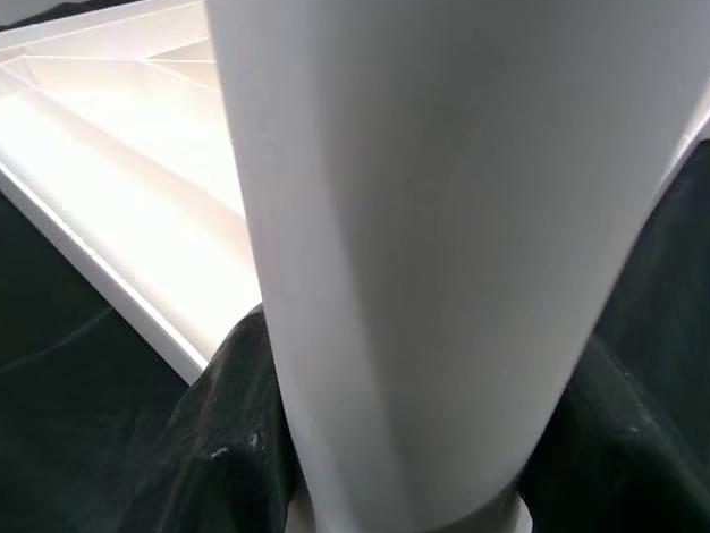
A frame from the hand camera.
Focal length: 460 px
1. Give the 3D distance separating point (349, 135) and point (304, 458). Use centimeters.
4.3 cm
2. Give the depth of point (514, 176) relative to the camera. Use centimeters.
4.8 cm
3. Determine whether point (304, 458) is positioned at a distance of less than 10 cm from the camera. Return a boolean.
True
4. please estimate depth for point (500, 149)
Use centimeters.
4.6 cm
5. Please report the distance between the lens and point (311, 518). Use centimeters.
6.7 cm
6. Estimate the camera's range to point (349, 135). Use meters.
0.047 m
